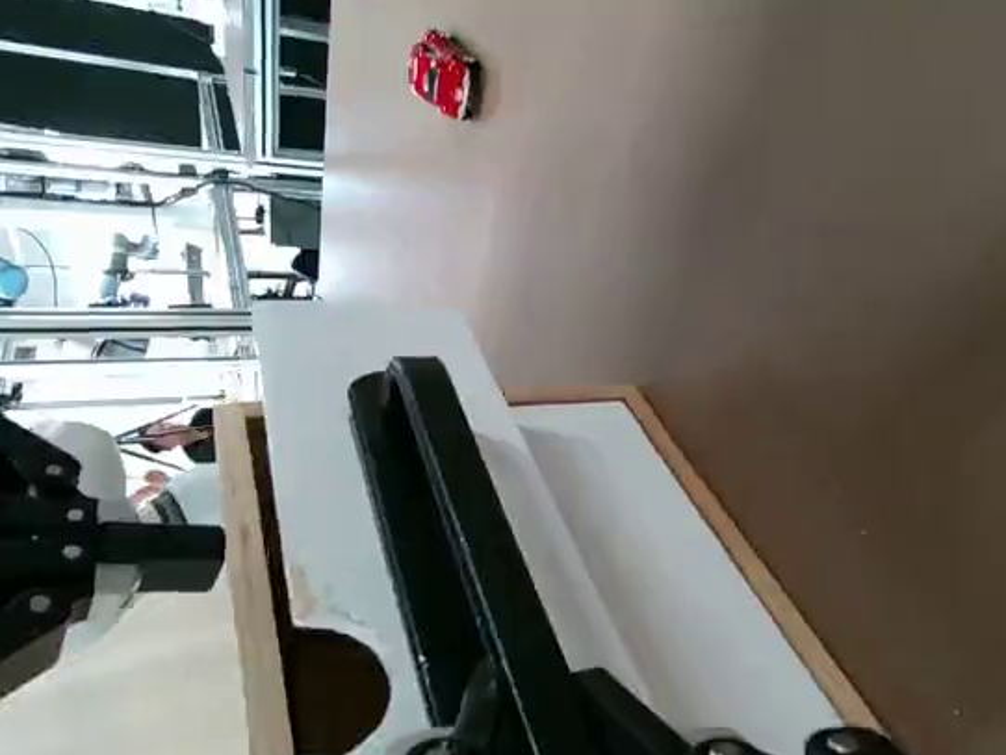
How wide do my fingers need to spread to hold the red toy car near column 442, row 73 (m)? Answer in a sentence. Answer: To grasp the red toy car near column 442, row 73, the gripper must open about 0.075 m.
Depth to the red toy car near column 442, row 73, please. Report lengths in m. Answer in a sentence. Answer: From the viewpoint of this photo, the red toy car near column 442, row 73 is 0.575 m away.
